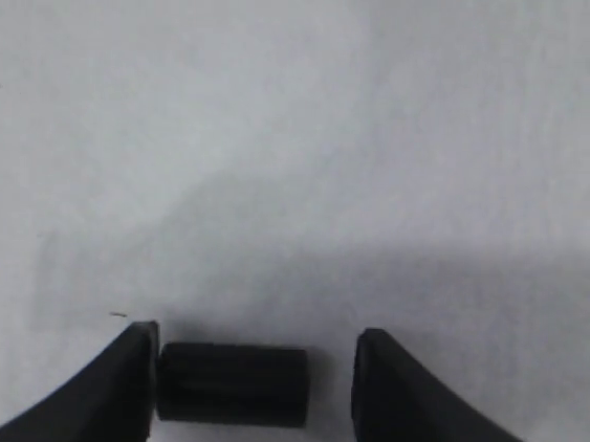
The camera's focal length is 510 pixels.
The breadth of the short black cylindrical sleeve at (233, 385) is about 1.7 cm.
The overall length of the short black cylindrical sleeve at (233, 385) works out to 3.3 cm.
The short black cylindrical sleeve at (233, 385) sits 11.0 cm from the camera.
